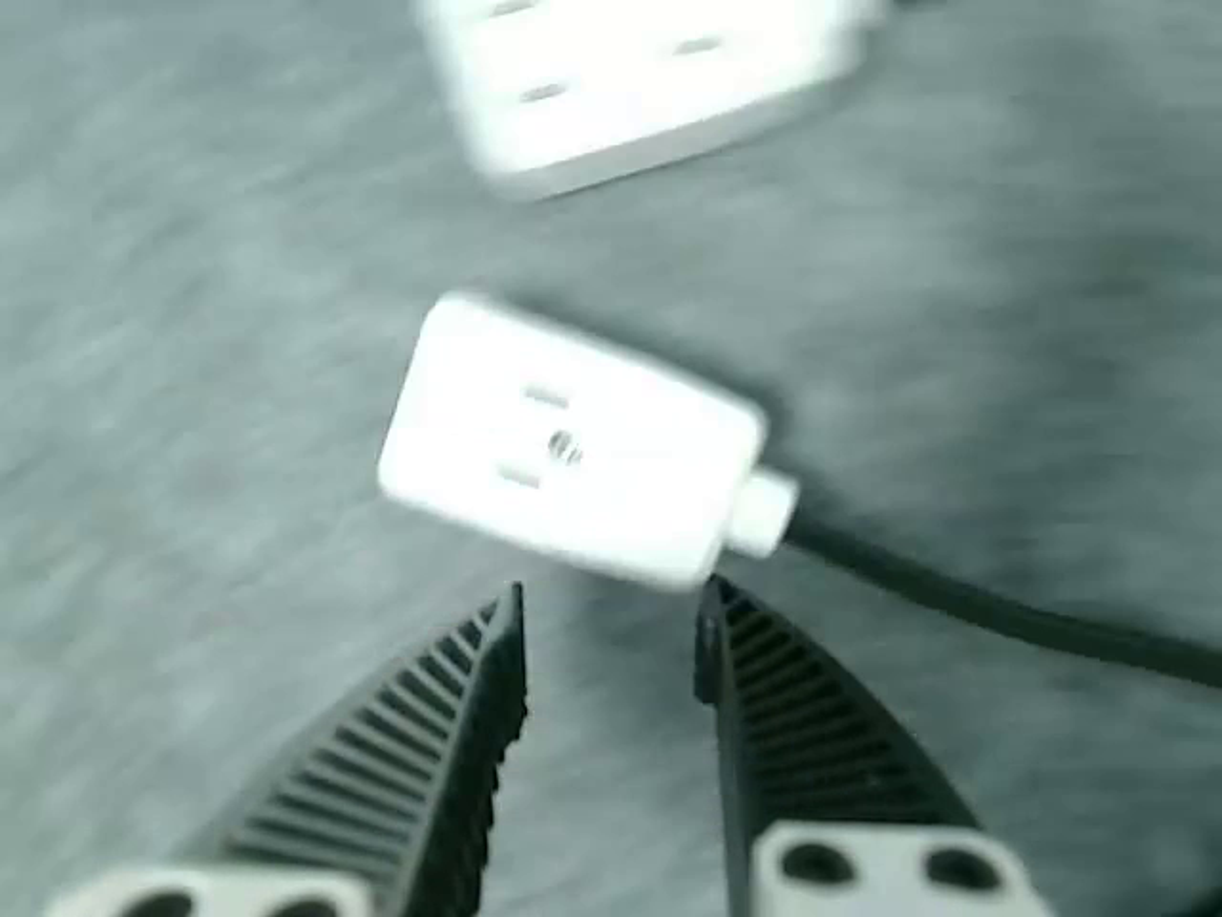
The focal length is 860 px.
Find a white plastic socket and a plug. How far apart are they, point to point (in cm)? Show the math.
White plastic socket: at (575, 94), depth ≈ 11.5 cm
Plug: at (537, 434), depth ≈ 11.5 cm
Gap in the image plane ≈ 4.6 cm
Depth gap = 11.5 - 11.5 = 0.0 cm
Distance = √(gap in the image plane² + depth gap²) = √(4.6² + 0.0²) = 4.6 cm
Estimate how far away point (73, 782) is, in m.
0.143
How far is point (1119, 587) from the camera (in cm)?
13.2
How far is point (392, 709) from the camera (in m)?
0.096
